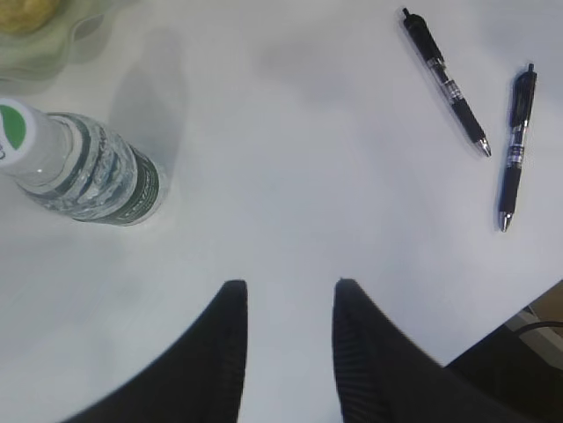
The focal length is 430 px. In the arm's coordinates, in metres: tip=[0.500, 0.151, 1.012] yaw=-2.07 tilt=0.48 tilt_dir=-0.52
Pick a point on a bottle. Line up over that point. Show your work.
Bottle: pixel (84, 172)
Where the gripper would land: (281, 268)
Error right in the image ≈ -0.109 m
Error up in the image ≈ 0.057 m
Image right, in the arm's axes = (cos(yaw), sin(yaw)) = (cos(-2.07), sin(-2.07)) = (-0.479, -0.878)
Image up, in the arm's axes = (-sin(yaw), cos(yaw)) = (0.878, -0.479)
Move = error right × image right + error up × image up = -0.109 × (-0.479, -0.878) + 0.057 × (0.878, -0.479) = (0.102, 0.068) m
Goal = tip + move = (0.500, 0.151) + (0.102, 0.068) = (0.602, 0.219) m
Length of the move = √(0.102² + 0.068²) = 0.123 m
Lined up already (within 0.02 m)? 0.123 ≥ 0.02, so no
